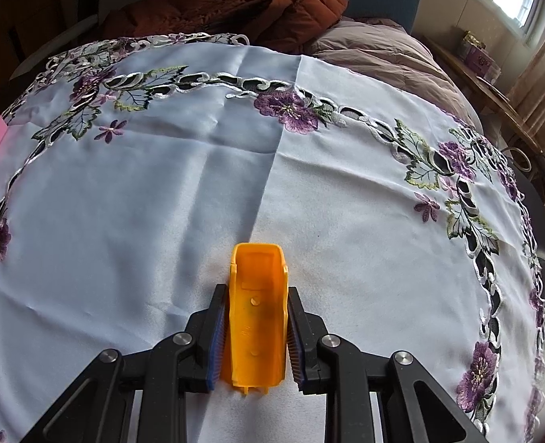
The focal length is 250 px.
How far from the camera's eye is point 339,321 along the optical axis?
0.124 m

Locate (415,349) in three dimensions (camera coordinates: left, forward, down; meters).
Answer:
(-0.093, 0.121, 0.080)

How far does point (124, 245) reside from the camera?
12.0 centimetres

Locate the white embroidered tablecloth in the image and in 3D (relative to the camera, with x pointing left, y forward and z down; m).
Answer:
(177,198), at (0.058, 0.141, -0.015)

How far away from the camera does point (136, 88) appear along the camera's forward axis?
0.621 feet

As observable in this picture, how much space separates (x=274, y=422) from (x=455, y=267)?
173 mm

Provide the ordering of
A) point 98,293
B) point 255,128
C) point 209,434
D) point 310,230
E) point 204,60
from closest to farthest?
point 209,434, point 98,293, point 310,230, point 255,128, point 204,60

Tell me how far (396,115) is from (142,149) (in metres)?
0.262

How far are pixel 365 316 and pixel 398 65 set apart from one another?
45.7 centimetres

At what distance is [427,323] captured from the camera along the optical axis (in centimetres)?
13.1

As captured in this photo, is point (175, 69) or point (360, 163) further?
point (175, 69)

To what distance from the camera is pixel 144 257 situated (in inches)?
4.72

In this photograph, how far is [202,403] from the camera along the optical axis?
9.0 cm

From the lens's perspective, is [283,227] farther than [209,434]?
Yes

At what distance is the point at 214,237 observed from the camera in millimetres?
134

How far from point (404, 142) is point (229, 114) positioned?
0.172 metres

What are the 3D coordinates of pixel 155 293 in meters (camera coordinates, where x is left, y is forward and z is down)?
(0.060, 0.112, 0.037)

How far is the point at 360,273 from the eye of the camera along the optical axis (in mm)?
140
